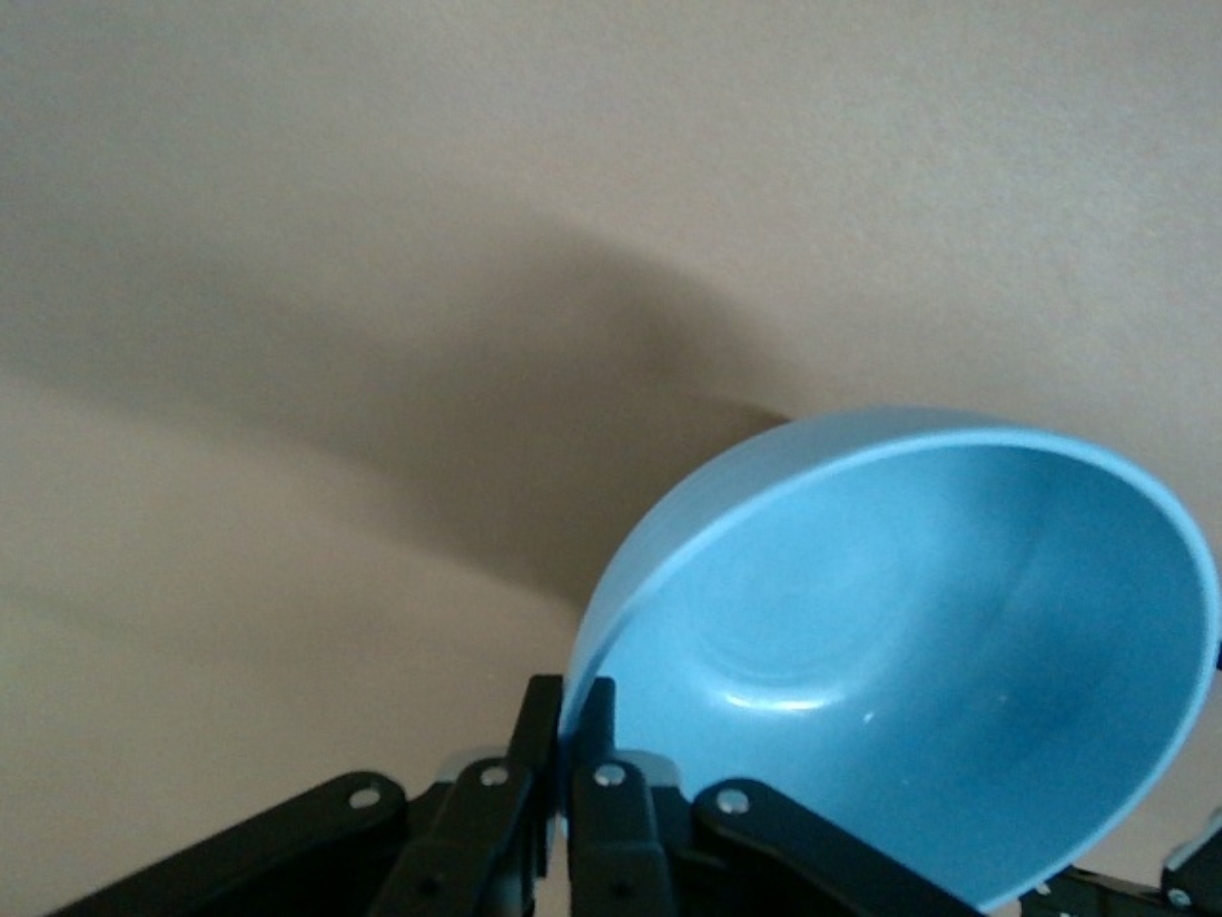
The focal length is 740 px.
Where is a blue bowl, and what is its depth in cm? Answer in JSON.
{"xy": [936, 621], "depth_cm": 18.8}
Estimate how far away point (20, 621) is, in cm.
31.2
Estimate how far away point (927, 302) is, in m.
0.248
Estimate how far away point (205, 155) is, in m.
0.232
